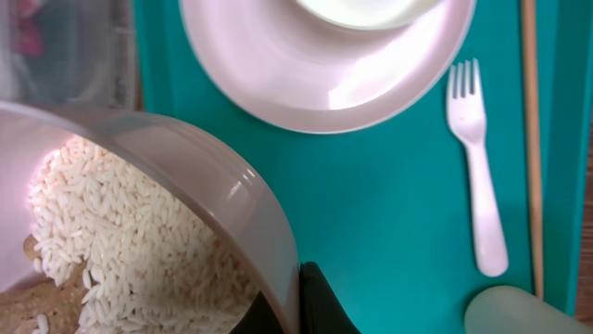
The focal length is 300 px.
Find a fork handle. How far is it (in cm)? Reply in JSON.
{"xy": [488, 244], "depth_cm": 22.1}
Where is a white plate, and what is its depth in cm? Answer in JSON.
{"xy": [321, 78], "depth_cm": 21.2}
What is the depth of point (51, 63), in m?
0.219
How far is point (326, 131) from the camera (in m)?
0.204
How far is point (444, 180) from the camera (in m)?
0.223
